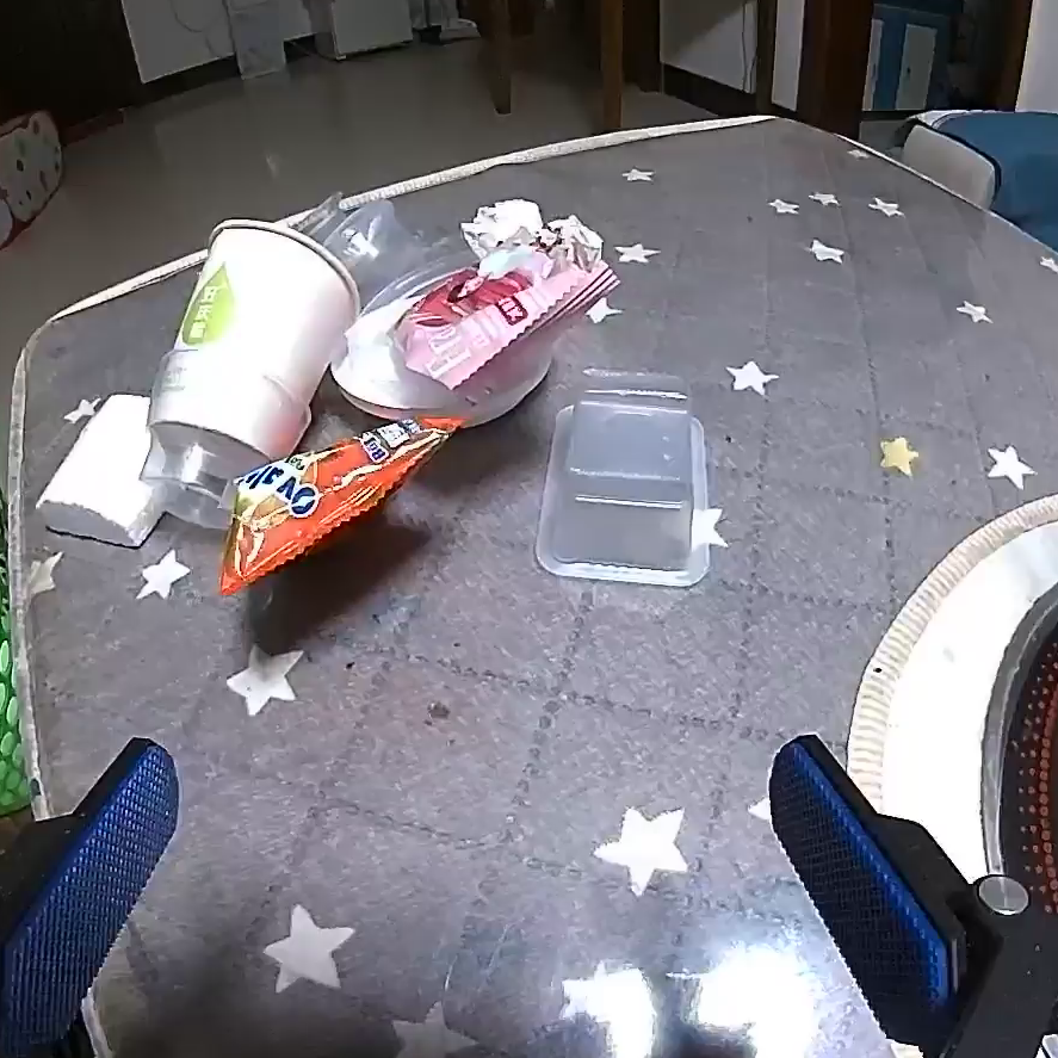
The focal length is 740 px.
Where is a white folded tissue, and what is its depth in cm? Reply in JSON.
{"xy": [101, 474], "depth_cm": 27.2}
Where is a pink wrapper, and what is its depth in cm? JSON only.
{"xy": [495, 319], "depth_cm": 22.3}
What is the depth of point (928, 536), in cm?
24.7
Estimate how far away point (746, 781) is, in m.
0.196
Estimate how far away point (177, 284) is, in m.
0.427
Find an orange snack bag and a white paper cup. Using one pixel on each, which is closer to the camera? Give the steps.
Orange snack bag: pixel (328, 492), depth ≈ 20.3 cm
White paper cup: pixel (257, 336), depth ≈ 25.2 cm
Comparison: 20.3 < 25.2
Closer: orange snack bag
